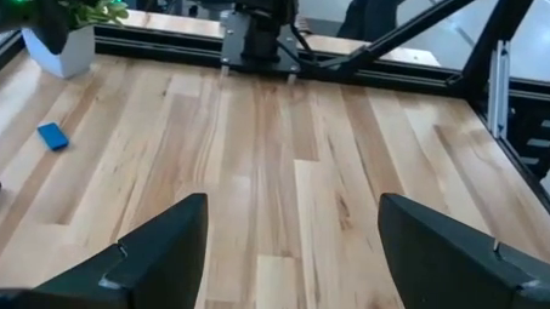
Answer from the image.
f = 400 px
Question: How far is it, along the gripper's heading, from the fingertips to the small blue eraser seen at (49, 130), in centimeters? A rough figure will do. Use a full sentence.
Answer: The gripper's remaining advance to be level with the small blue eraser seen at (49, 130) is 33 cm.

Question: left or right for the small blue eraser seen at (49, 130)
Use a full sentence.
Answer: Relative to the end effector, the small blue eraser seen at (49, 130) falls on the left.

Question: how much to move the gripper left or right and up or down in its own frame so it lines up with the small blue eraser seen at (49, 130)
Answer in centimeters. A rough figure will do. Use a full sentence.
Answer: Move the gripper 26 cm to the left and 8 cm down.

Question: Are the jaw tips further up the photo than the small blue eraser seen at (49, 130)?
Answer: No.

